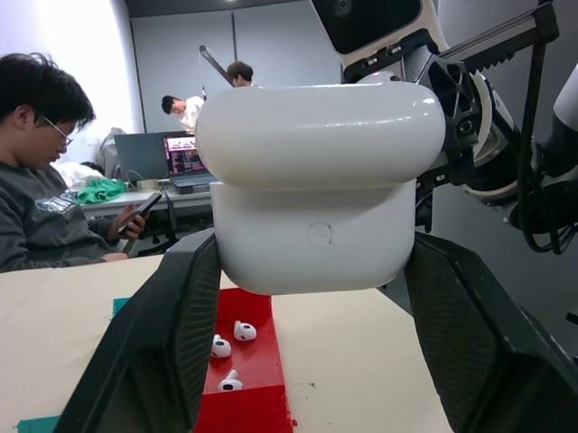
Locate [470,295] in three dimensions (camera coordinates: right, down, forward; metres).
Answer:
(0.033, 0.014, 0.065)

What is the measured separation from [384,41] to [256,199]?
0.385ft

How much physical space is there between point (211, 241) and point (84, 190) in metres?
1.445

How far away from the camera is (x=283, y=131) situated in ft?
0.231

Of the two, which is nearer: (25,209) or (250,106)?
(250,106)

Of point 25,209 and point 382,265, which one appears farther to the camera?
point 25,209

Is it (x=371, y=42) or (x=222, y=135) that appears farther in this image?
(x=371, y=42)

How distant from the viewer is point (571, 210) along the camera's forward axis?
25.9cm

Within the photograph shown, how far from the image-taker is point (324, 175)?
0.244ft

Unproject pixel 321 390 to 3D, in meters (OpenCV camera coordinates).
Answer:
(0.026, 0.130, 0.269)

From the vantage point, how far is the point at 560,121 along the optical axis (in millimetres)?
254

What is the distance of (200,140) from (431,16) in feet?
0.424

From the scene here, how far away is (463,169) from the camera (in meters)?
0.134

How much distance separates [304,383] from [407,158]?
9.83 inches

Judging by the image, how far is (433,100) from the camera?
7.4cm

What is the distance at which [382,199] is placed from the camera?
0.084 metres

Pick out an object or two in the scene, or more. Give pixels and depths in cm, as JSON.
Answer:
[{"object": "small glossy white hinged case", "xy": [316, 194], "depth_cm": 8.4}, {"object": "low red tray", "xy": [257, 360], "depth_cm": 29.4}]

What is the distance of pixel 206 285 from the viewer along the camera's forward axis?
0.264ft
